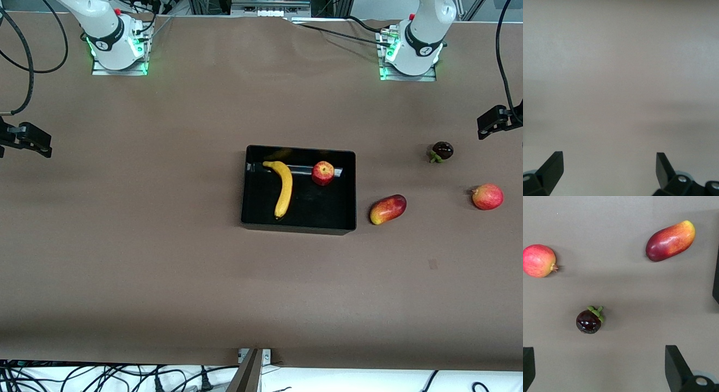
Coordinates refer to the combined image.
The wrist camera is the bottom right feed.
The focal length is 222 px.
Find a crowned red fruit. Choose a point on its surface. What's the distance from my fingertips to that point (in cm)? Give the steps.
Where the fingertips would meet: at (601, 351), depth ~ 16.4 cm
Crowned red fruit: at (537, 261), depth ~ 48.1 cm
Ahead = object depth - fingertip depth = 48.1 - 16.4 = 31.7 cm
Right of the fingertips ~ -15.8 cm
Down from the fingertips ~ -7.6 cm
Total distance = sqrt(ahead**2 + right**2 + down**2) = sqrt(31.7**2 + (-15.8)**2 + (-7.6)**2) = 36.2 cm
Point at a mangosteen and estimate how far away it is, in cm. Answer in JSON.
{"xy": [590, 320], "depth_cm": 51.7}
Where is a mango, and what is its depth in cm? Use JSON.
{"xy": [670, 240], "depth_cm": 46.9}
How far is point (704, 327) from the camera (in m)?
0.569
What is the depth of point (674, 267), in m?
0.539
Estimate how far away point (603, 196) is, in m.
0.510
